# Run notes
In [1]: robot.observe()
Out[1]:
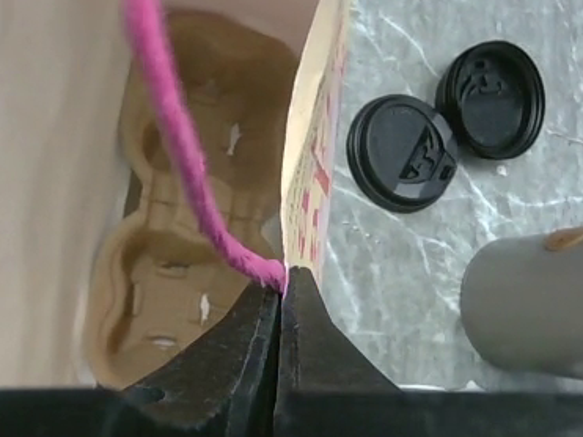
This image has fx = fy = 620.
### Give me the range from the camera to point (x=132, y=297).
The depth is 14.5 in.

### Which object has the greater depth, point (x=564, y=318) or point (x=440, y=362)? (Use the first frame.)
Point (x=440, y=362), it's more distant.

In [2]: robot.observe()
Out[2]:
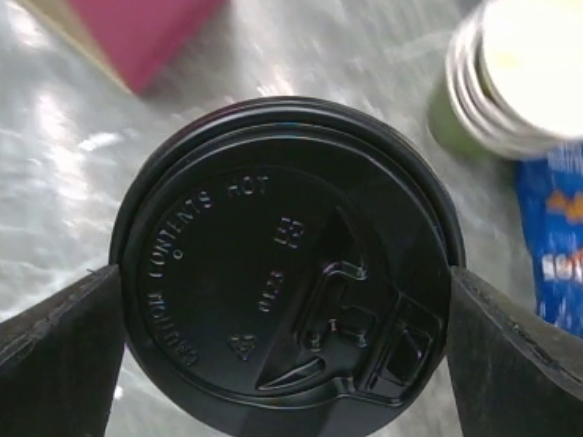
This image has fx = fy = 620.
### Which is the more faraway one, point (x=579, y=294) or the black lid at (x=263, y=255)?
Point (x=579, y=294) sits farther back.

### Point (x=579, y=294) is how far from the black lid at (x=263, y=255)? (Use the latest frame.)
Just about 12.1 in.

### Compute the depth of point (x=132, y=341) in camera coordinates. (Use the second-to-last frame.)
Depth: 14.3 in.

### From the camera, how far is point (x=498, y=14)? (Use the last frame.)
It's 11.8 in away.

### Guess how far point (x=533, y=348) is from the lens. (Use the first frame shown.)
The camera is 16.5 in from point (x=533, y=348).

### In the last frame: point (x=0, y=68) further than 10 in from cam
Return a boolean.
True

